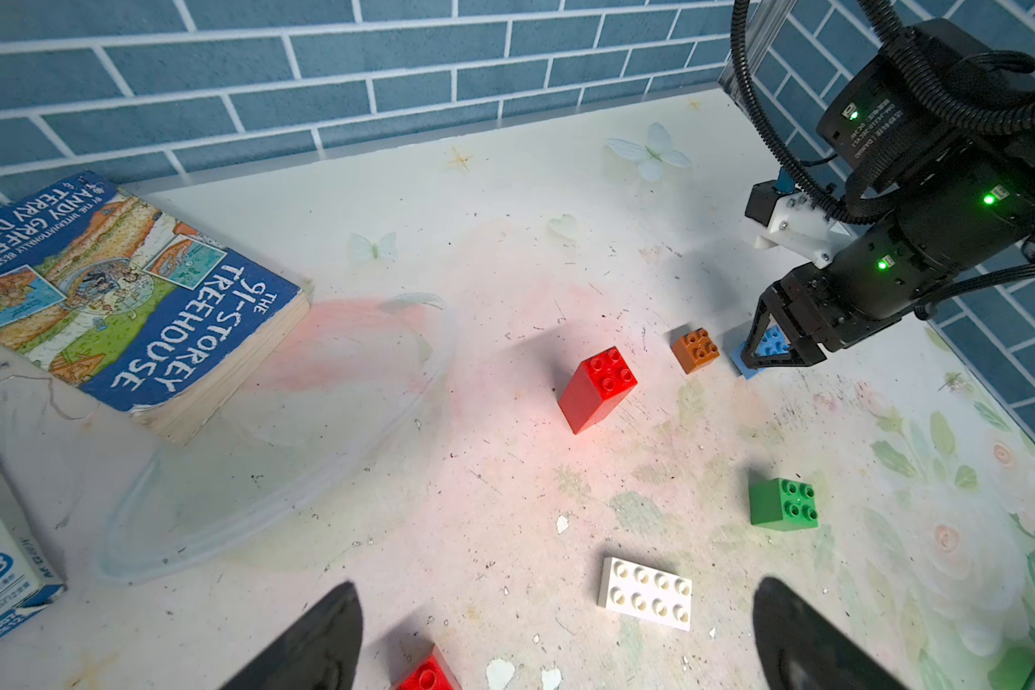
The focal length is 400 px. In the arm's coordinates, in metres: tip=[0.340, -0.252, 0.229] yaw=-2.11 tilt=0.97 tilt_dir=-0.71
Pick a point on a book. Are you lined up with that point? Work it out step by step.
Book: pixel (123, 298)
Going straight down, the gripper lands at: (483, 583)
Gap right in the picture ≈ -0.264 m
Gap up in the picture ≈ 0.165 m
Picture right, in the arm's axes = (cos(yaw), sin(yaw)) = (cos(-2.11), sin(-2.11)) = (-0.513, -0.858)
Picture up, in the arm's axes = (-sin(yaw), cos(yaw)) = (0.858, -0.513)
Move = gap right × picture right + gap up × picture up = -0.264 × (-0.513, -0.858) + 0.165 × (0.858, -0.513) = (0.277, 0.142) m
New position = tip + move = (0.340, -0.252) + (0.277, 0.142) = (0.617, -0.110) m
Distance to move = √(0.277² + 0.142²) = 0.311 m
Lined up (within 0.02 m)? 0.311 ≥ 0.02, so no
